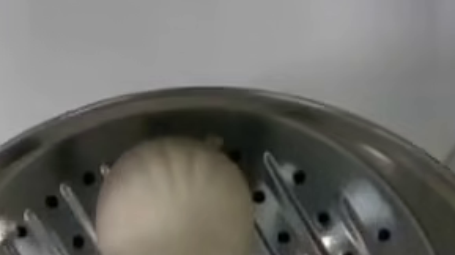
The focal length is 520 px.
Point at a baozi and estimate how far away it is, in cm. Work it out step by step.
Location: (175, 214)
Edges: (95, 219), (254, 219)
Apparent span = 254 - 95 = 159 px
Physical span ≈ 7.3 cm
Distance from the camera = focal length · physical span / apparent span = 520 · 7.3 / 159 = 23.9 cm
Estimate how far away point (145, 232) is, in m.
0.221
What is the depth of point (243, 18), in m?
0.402
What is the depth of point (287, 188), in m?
0.266
